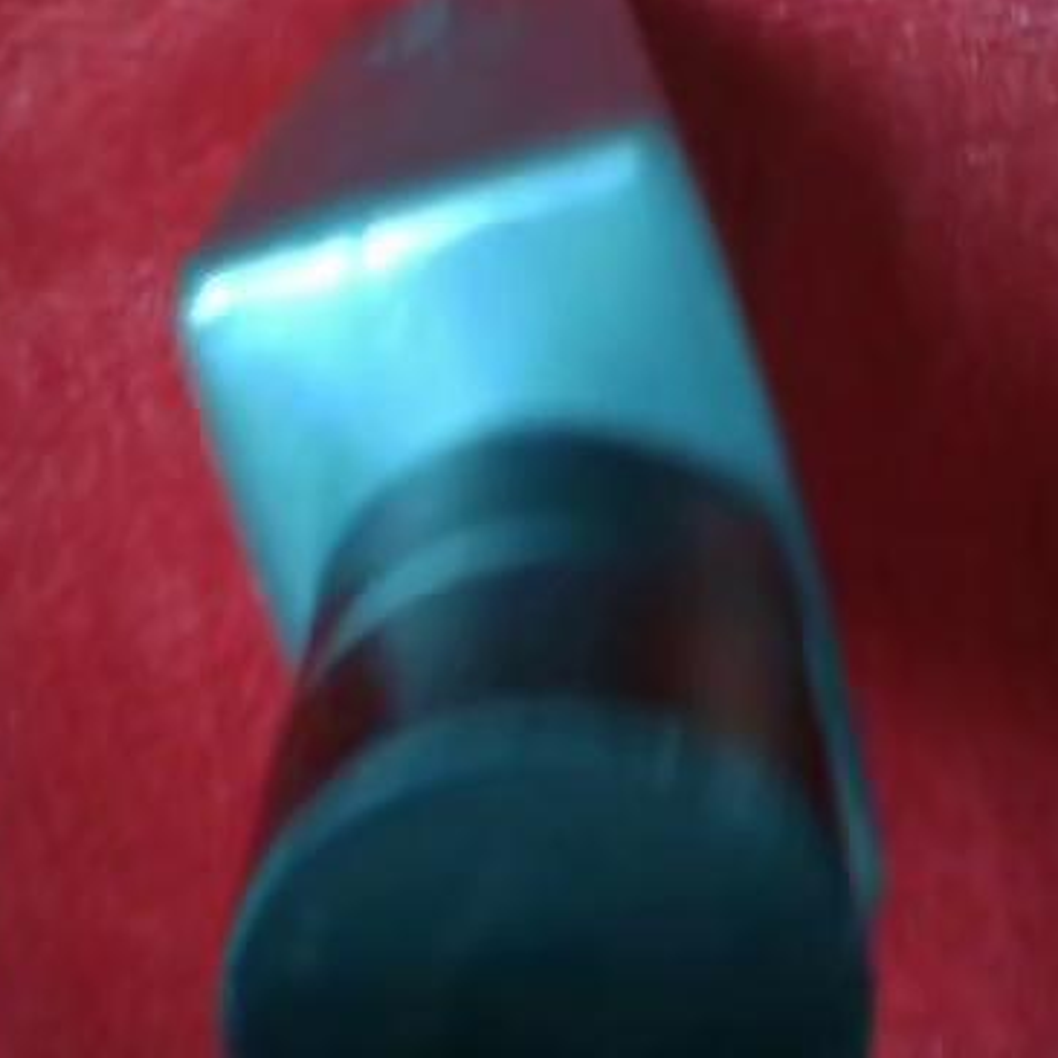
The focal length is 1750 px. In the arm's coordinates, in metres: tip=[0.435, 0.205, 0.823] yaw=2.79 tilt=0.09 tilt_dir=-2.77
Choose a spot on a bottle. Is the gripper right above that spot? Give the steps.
Bottle: pixel (482, 334)
Spot straight below the gripper: (555, 354)
Error right in the picture ≈ -0.009 m
Error up in the picture ≈ 0.036 m
Picture right, in the arm's axes = (cos(yaw), sin(yaw)) = (cos(2.79), sin(2.79)) = (-0.939, 0.344)
Picture up, in the arm's axes = (-sin(yaw), cos(yaw)) = (-0.344, -0.939)
Move = error right * picture right + error up * picture up = -0.009 * (-0.939, 0.344) + 0.036 * (-0.344, -0.939) = (-0.004, -0.037) m
Target = tip + move = (0.435, 0.205) + (-0.004, -0.037) = (0.431, 0.168) m
Length of the move = sqrt((-0.004)^2 + (-0.037)^2) = 0.037 m
Lined up (within 0.02 m)? 0.037 >= 0.02, so no
